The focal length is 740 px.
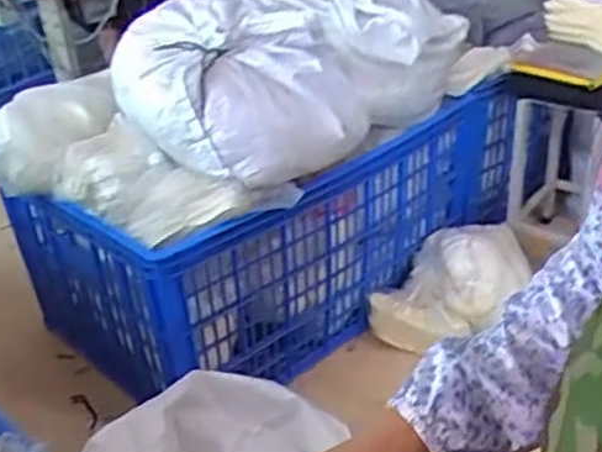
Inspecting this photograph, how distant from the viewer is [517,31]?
7.024 feet

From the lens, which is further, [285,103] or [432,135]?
[432,135]

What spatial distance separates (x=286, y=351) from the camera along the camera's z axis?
1.709m

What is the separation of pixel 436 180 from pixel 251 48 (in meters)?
0.643

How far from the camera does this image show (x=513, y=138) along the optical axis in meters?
2.053

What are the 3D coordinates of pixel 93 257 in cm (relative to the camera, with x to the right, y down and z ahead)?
(-42.7, 6.5, 151.3)

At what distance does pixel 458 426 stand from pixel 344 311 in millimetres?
1398

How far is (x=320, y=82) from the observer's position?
151.0 cm

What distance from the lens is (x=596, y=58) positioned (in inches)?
67.90

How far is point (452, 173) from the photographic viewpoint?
1.930 meters

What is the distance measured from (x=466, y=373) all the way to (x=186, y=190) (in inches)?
41.16

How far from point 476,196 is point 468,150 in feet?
0.547

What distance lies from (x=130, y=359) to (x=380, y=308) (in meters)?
0.608

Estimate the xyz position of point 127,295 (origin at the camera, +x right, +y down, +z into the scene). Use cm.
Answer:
(-35.0, 14.1, 148.6)

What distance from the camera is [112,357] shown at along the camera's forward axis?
1.703 metres

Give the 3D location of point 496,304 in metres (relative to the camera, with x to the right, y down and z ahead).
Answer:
(0.468, 0.188, 1.791)

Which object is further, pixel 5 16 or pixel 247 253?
pixel 5 16

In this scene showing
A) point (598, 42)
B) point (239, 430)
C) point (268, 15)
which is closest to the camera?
point (239, 430)

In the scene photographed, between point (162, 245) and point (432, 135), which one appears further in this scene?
point (432, 135)

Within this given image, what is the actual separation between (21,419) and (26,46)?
4.341 ft

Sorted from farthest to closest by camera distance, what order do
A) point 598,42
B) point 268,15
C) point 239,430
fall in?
point 598,42, point 268,15, point 239,430

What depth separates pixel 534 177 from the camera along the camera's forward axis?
2.132m

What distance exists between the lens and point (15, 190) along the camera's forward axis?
162.4 centimetres
